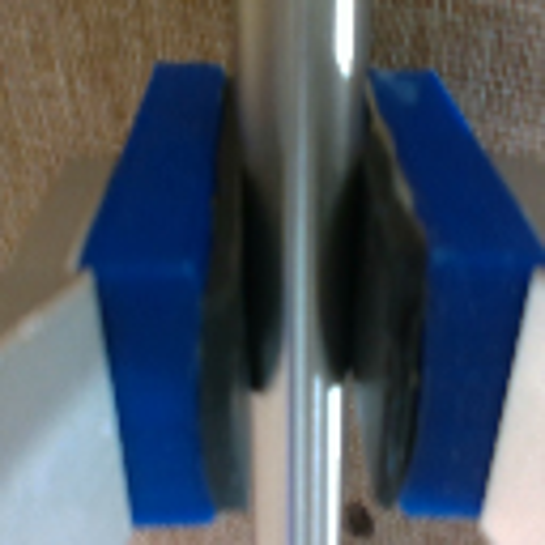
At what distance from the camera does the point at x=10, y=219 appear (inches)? 9.9
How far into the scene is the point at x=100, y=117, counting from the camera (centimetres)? 23.2
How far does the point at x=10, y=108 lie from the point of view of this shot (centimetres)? 23.2
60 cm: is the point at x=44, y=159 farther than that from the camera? no
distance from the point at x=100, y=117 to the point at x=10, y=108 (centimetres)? 3.9
